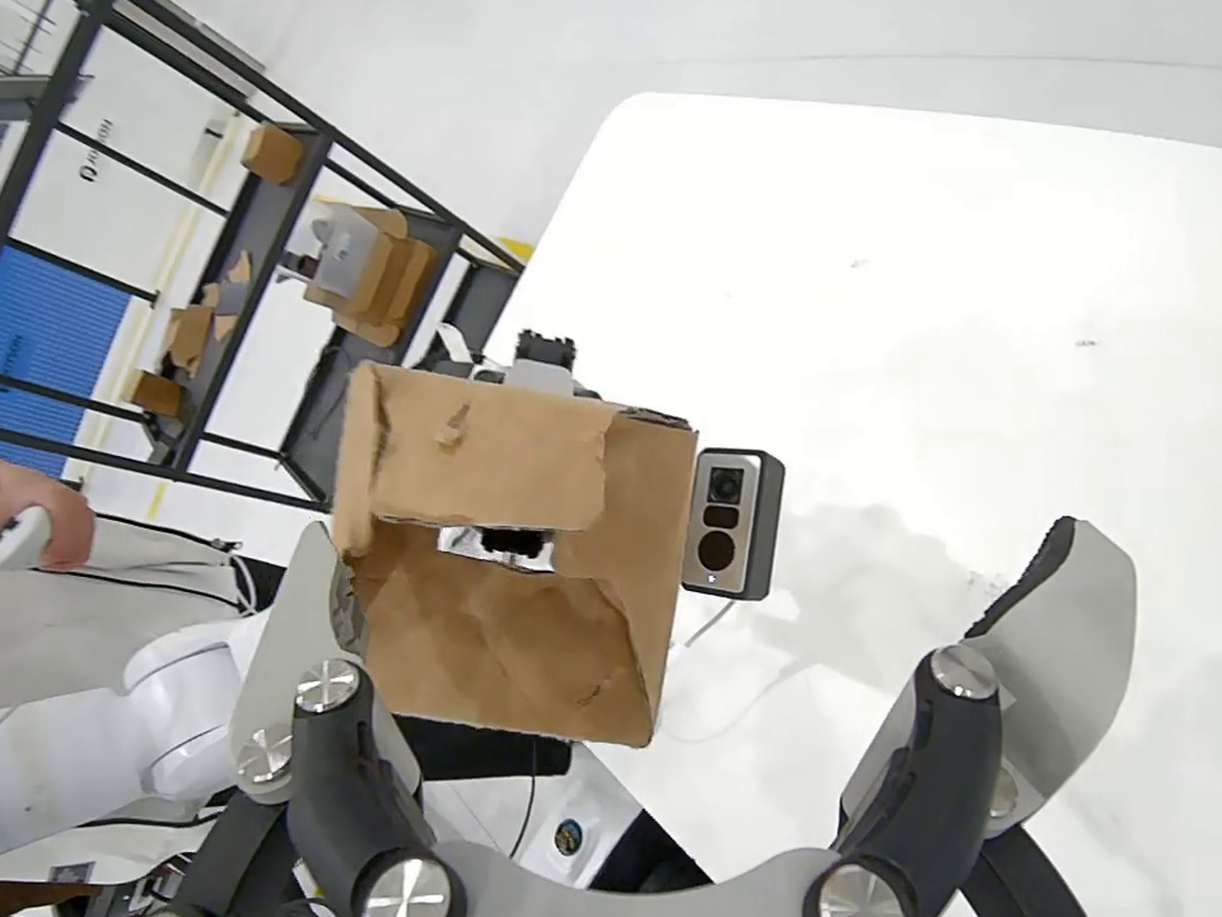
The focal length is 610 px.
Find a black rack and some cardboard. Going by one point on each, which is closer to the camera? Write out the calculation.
Black rack: at (257, 226), depth ≈ 131.8 cm
Cardboard: at (467, 641), depth ≈ 14.9 cm
Depths: 14.9 < 131.8
Answer: cardboard
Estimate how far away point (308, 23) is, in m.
3.62
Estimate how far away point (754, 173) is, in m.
0.58
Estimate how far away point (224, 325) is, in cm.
126.4
